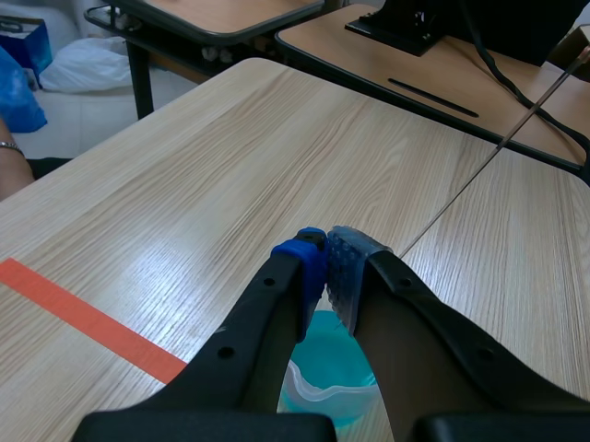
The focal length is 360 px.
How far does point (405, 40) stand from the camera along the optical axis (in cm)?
78.8

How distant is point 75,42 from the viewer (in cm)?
168.5

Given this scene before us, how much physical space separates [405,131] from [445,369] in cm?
54.0

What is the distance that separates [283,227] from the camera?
1.266 feet

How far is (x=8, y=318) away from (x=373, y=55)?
2.333 ft

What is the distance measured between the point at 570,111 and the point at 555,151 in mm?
196

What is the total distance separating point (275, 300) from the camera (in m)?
0.077

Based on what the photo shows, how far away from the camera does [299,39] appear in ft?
2.347

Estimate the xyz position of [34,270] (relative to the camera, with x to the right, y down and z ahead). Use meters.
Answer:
(-0.229, 0.036, 0.311)

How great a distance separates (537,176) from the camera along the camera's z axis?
0.528m

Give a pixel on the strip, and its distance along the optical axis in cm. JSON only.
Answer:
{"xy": [101, 324], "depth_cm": 28.8}

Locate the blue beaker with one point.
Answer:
[317,372]

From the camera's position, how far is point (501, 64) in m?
0.805

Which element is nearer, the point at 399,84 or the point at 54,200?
the point at 54,200

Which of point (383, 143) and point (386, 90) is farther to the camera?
point (386, 90)

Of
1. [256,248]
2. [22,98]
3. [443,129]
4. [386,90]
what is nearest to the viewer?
[256,248]

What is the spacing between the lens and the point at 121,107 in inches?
64.46

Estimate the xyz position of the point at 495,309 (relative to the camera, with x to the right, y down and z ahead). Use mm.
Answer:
(195, 80, 355)

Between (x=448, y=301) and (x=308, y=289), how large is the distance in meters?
0.297
